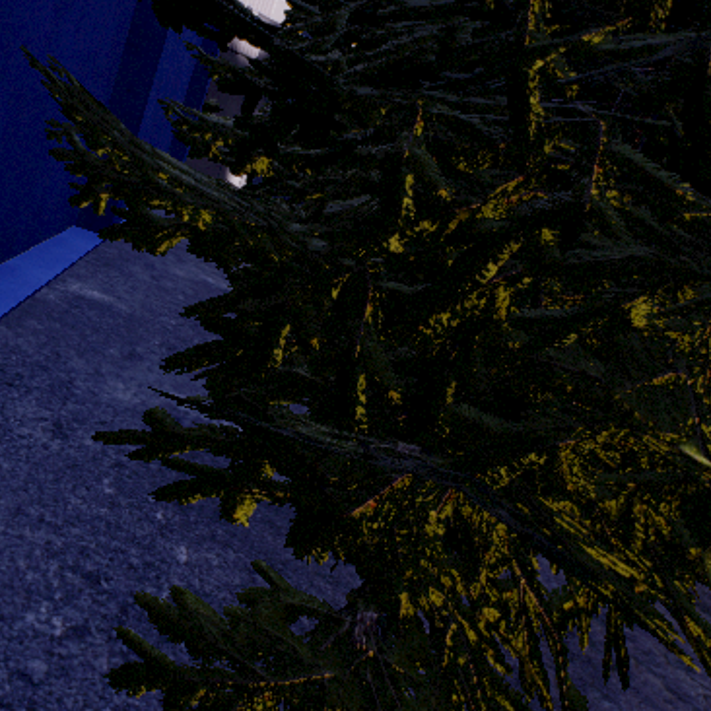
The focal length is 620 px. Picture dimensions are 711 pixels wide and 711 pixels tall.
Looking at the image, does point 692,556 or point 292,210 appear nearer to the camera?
point 692,556

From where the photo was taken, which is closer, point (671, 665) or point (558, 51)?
point (558, 51)

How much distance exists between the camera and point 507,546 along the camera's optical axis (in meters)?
3.26

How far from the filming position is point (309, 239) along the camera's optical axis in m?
3.46

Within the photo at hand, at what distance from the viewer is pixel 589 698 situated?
377 centimetres

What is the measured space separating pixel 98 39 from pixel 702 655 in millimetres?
8007

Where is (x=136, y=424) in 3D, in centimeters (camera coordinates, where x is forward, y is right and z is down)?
(450, -164, 51)

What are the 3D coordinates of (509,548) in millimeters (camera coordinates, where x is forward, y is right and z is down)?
(3261, 769, 983)

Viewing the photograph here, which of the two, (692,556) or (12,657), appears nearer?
(12,657)

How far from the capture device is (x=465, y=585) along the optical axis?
301 cm

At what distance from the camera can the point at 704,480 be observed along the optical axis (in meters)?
2.20

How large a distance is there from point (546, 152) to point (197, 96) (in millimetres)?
17272

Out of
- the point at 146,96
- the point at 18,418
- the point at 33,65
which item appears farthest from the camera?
the point at 146,96

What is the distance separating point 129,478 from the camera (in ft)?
12.6

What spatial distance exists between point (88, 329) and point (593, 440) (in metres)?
4.94

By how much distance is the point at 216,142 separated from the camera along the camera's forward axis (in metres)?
6.39

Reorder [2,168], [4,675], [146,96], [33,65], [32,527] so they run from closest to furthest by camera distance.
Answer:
[4,675] → [33,65] → [32,527] → [2,168] → [146,96]

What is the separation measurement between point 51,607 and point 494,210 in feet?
8.77

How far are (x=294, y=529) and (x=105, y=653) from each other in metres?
0.98

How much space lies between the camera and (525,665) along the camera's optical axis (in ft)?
9.85

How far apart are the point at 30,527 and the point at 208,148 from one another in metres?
4.33

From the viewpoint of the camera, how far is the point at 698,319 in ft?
9.88

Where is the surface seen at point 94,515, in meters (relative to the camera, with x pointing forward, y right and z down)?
(3.38, -1.47, 0.89)
